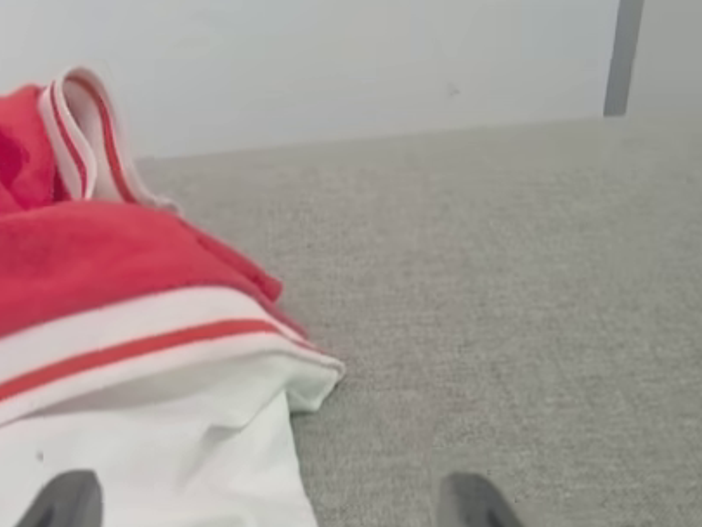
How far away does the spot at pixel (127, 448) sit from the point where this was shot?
It's about 0.180 metres away.
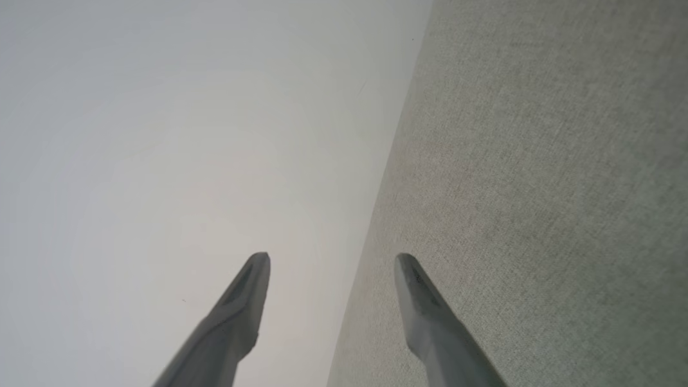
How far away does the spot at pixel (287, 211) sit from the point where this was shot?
It's about 0.596 metres away.
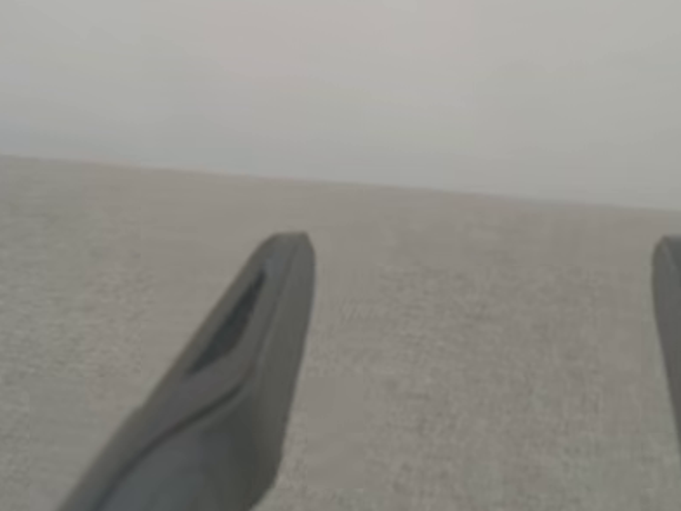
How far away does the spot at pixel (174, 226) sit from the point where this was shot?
It's about 0.398 metres away.
